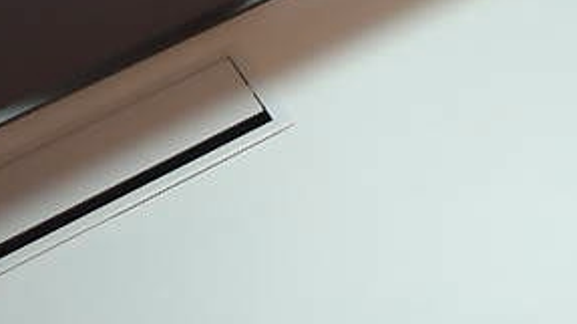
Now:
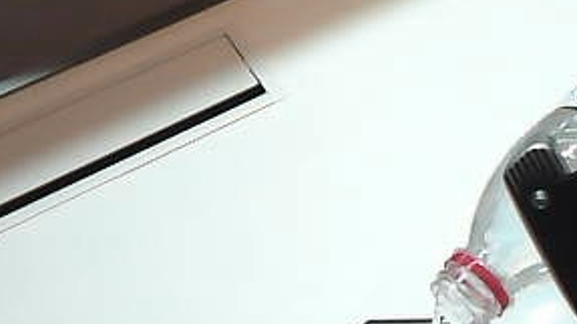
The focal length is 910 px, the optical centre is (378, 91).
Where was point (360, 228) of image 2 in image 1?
[375, 270]
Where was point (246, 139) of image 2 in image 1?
[252, 172]
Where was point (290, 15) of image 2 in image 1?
[297, 34]
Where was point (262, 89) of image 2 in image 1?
[268, 117]
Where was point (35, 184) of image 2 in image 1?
[31, 223]
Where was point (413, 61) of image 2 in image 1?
[427, 83]
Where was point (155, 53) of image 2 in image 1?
[157, 77]
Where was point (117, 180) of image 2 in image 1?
[117, 217]
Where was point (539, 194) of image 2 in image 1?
moved
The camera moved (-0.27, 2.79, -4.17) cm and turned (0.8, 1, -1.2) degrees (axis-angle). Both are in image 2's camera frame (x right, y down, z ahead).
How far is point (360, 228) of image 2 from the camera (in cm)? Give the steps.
In image 1: (375, 270)
Lens distortion: small
Without the rotation = (375, 270) rotated by (-0.8, -1, 1.2) degrees = (355, 283)
Disparity in y = 283 - 228 = 55 px
Pixels from centre = 283 - 91 = 192 px
Depth = (focal length × move down - pixels from centre × move ahead) / disparity = (910 × 2.79 - 192 × (-4.17)) / 55 = (2538.9 - (-800.64)) / 55 = 3339.54 / 55 = 60.7 cm
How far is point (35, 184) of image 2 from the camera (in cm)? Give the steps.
In image 1: (31, 223)
Lens distortion: small
Without the rotation = (31, 223) rotated by (-0.8, -1, 1.2) degrees = (9, 229)
Disparity in y = 229 - 184 = 45 px
Pixels from centre = 229 - 91 = 138 px
Depth = (focal length × move down - pixels from centre × move ahead) / disparity = (910 × 2.79 - 138 × (-4.17)) / 45 = (2538.9 - (-575.46)) / 45 = 3114.36 / 45 = 69.2 cm
